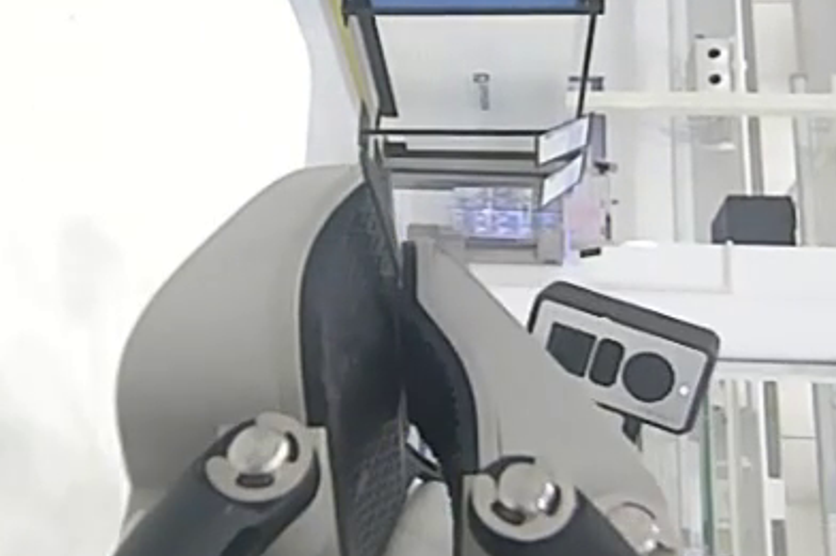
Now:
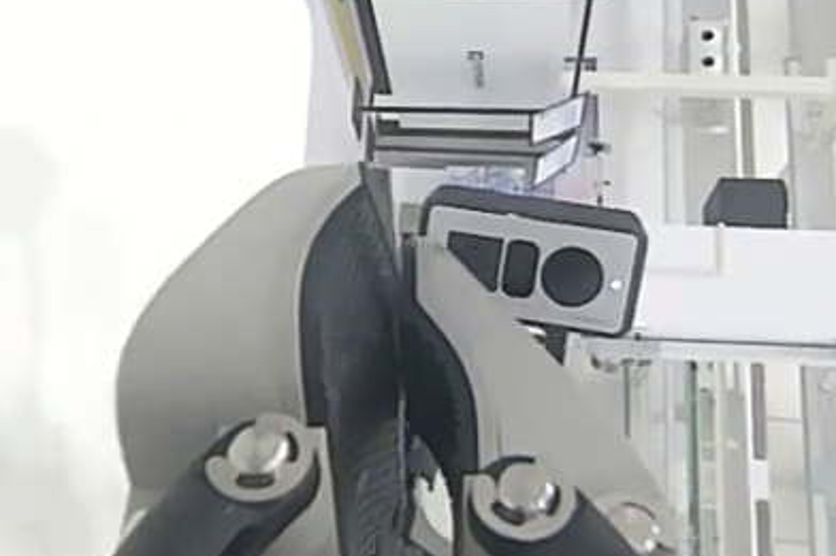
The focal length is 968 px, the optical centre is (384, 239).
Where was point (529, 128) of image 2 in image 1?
[536, 149]
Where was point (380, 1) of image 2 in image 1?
[385, 25]
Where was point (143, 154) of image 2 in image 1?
[144, 183]
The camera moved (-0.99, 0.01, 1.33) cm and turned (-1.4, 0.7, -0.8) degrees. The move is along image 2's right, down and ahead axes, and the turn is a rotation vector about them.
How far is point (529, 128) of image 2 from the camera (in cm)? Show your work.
Match in image 1: (536, 149)
Lens distortion: small
Corrected for the turn = (536, 149) rotated by (1.4, -0.7, 0.8) degrees = (526, 127)
Parallax in x = 526 - 529 = -3 px, too small to triangulate
Depth by eye ≈ 439.1 cm
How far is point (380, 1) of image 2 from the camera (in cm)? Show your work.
Match in image 1: (385, 25)
Lens distortion: small
Corrected for the turn = (385, 25) rotated by (1.4, -0.7, 0.8) degrees = (376, 0)
Parallax in x = 376 - 380 = -4 px, too small to triangulate
Depth by eye ≈ 366.1 cm
